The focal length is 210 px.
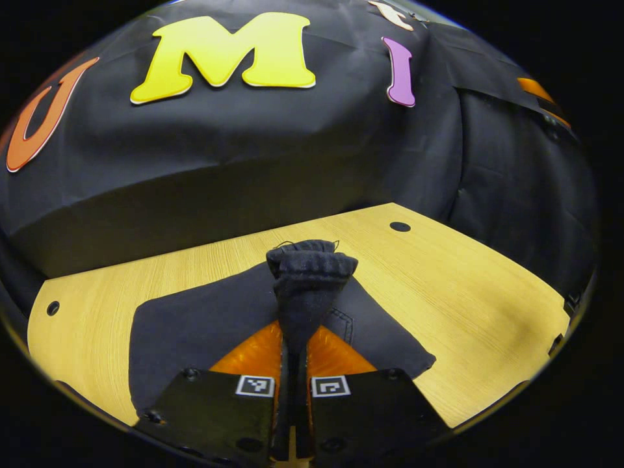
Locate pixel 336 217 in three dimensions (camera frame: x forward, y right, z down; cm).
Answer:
(50.1, 5.9, -4.6)

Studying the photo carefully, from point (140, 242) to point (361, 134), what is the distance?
1.764ft

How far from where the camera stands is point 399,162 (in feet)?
1.682

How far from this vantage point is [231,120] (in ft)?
0.905

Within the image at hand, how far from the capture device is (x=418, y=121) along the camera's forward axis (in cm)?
46.4

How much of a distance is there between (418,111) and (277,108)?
430mm

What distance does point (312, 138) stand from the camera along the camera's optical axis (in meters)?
0.368

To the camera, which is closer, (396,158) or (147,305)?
(147,305)

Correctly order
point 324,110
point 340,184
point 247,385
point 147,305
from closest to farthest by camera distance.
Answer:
point 247,385, point 147,305, point 324,110, point 340,184

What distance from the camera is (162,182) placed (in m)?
0.271

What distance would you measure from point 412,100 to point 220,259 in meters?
0.657

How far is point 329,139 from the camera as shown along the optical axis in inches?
15.28

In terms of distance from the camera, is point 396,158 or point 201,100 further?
point 396,158

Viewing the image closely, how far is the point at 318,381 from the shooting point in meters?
0.066

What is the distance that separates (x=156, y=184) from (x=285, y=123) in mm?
256

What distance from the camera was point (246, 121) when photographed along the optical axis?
0.289 meters

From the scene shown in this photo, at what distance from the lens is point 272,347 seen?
105 millimetres

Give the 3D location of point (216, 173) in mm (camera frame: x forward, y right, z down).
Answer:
(316, -161, -120)

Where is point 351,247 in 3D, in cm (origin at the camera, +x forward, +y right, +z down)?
(38.3, 7.5, 2.9)

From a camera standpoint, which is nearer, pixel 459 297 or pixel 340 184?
pixel 459 297

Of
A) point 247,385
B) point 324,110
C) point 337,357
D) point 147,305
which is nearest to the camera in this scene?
point 247,385

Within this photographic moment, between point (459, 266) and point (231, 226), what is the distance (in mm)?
454

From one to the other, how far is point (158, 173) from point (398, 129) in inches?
22.02
